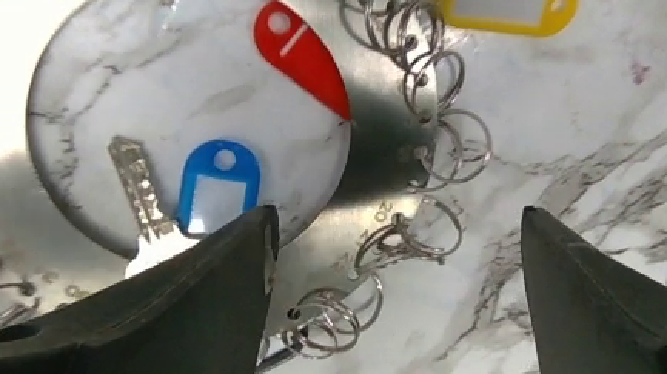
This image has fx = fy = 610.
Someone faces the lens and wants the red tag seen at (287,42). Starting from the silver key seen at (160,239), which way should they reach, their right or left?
left

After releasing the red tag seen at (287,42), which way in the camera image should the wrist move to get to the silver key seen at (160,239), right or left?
left

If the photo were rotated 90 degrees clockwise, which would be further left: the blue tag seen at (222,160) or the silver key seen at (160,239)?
the silver key

